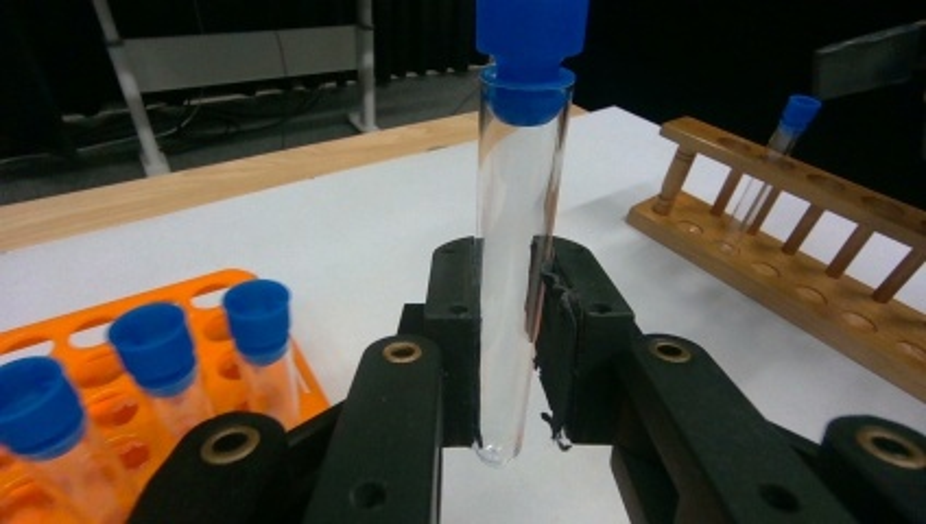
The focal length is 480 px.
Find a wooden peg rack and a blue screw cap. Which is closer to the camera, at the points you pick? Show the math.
Wooden peg rack: pixel (850, 313), depth ≈ 30.6 cm
Blue screw cap: pixel (256, 300), depth ≈ 12.2 cm
Comparison: 12.2 < 30.6
Closer: blue screw cap
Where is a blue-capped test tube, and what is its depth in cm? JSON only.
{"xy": [529, 31], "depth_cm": 5.8}
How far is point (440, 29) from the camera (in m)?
2.310
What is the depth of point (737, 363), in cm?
27.8
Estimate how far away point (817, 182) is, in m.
0.288
